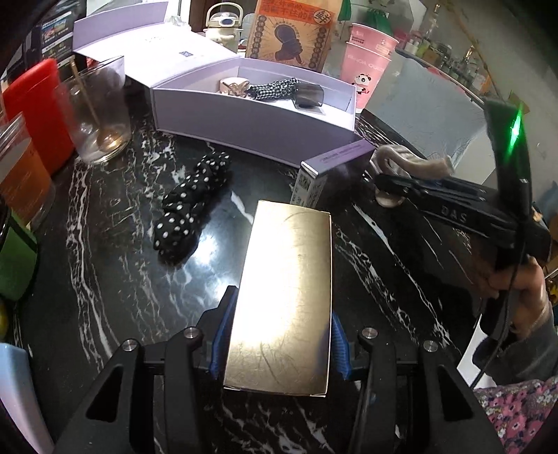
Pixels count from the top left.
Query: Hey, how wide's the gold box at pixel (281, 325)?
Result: 4.1 centimetres
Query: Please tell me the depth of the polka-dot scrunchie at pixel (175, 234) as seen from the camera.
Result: 12.4 centimetres
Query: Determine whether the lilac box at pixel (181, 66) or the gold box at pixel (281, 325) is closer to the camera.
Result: the gold box
